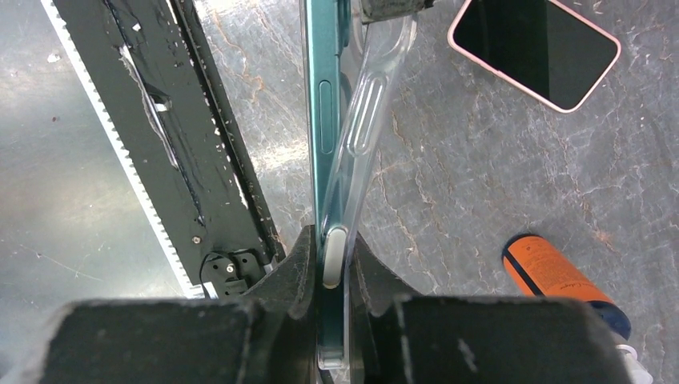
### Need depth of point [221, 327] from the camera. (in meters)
0.033 m

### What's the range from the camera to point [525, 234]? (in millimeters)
402 mm

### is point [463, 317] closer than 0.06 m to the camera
yes

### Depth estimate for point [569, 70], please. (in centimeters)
33.0 cm

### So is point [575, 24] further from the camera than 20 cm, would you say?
yes

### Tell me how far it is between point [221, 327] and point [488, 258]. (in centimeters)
43.3 cm

